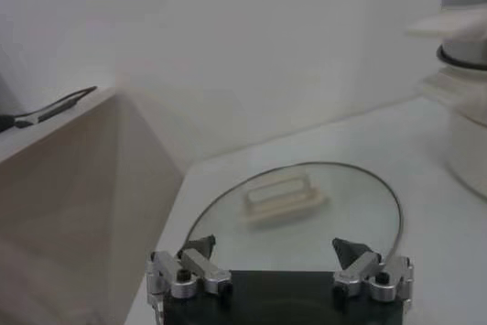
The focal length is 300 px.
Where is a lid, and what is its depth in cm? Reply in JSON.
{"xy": [305, 204], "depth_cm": 35.8}
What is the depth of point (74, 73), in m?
0.562
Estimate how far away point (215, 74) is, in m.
0.574
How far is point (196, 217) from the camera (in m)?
0.461
